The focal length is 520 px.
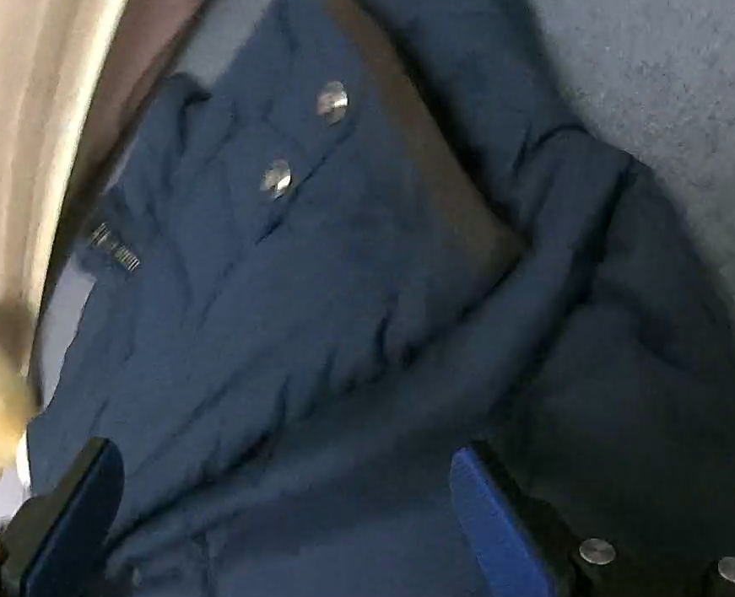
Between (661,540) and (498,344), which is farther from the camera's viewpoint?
(498,344)

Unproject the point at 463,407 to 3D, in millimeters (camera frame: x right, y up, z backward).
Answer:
(26, -29, -136)

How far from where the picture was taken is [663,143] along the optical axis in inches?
4.08

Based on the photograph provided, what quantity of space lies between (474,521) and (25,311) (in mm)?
797

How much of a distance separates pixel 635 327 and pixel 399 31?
0.422 ft

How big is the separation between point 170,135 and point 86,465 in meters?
0.25

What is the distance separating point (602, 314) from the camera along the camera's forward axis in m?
0.12

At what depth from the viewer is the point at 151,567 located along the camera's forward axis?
22.7 centimetres

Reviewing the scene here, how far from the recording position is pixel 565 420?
0.12 metres

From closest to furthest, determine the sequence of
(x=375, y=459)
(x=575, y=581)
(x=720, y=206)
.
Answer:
(x=575, y=581) < (x=720, y=206) < (x=375, y=459)

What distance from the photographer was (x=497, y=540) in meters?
0.09

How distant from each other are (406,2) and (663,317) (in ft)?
0.46

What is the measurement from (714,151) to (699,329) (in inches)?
1.55

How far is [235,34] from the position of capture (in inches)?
12.58

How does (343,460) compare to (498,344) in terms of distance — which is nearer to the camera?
(498,344)

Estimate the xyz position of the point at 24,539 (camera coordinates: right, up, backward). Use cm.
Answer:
(-5.4, -4.0, -6.4)

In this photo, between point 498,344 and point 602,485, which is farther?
point 498,344

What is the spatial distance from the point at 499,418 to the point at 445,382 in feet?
0.06

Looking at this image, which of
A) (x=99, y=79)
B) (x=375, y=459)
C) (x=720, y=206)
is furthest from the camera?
(x=99, y=79)

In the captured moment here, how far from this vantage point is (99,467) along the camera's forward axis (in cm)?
8.7

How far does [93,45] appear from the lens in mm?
418

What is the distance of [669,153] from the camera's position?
10.2cm

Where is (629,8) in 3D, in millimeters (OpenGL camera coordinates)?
(74, 76, -111)
